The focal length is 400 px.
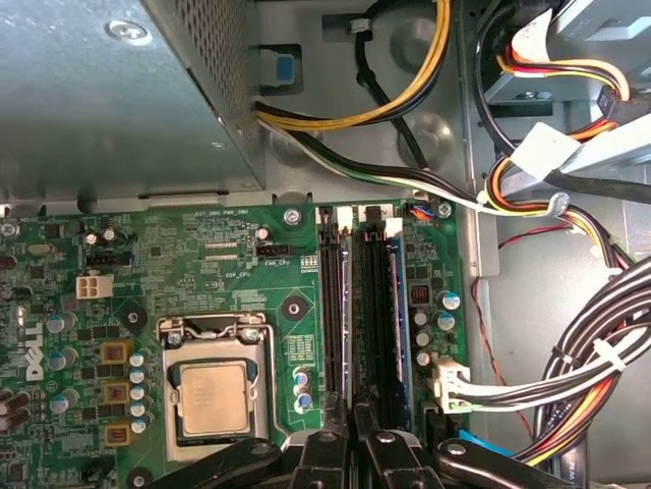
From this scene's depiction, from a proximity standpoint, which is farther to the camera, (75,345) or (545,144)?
(75,345)

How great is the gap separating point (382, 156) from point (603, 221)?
0.337 ft

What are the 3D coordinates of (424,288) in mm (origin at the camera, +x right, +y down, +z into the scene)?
(47, 18, 187)

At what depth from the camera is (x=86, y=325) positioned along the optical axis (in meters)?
0.19

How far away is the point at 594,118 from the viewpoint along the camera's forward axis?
20.3cm

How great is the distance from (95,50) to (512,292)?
0.20 metres

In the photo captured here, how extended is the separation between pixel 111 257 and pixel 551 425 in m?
0.19

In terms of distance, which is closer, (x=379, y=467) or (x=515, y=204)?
(x=379, y=467)

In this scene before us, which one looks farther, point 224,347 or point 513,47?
point 224,347

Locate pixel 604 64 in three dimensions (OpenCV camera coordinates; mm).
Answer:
(87, -57, 123)

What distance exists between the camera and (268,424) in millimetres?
184

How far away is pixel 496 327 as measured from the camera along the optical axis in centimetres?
20.6

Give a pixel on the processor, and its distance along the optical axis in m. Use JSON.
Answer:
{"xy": [214, 396], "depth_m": 0.181}

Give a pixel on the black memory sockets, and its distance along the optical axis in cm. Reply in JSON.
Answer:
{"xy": [332, 306], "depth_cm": 18.5}

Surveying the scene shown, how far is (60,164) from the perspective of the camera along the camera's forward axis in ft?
0.45

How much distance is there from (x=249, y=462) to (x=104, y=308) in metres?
0.13

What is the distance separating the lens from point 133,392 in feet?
0.58

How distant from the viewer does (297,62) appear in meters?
0.20

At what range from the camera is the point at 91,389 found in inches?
7.27
